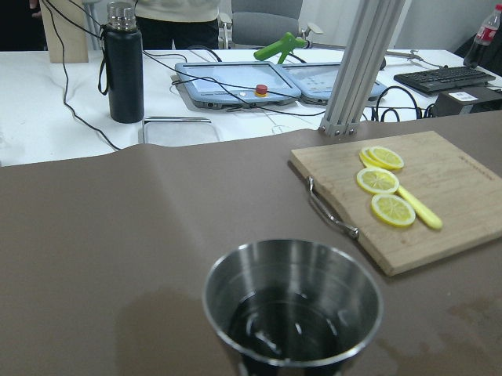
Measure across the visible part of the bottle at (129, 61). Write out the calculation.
True size ~ 6.7 cm
Endpoints: (106, 62), (142, 61)
Size in the image = sqrt((142 - 106)**2 + (62 - 61)**2) = 36 px
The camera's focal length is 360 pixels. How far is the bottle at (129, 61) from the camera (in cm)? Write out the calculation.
Depth = focal length * true size / size in the image = 360 * 6.7 / 36 = 67.0 cm
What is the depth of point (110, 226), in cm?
41.0
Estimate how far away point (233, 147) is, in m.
0.58
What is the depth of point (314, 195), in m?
0.51
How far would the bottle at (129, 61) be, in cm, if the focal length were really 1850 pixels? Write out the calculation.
Depth = focal length * true size / size in the image = 1850 * 6.7 / 36 = 344.3 cm
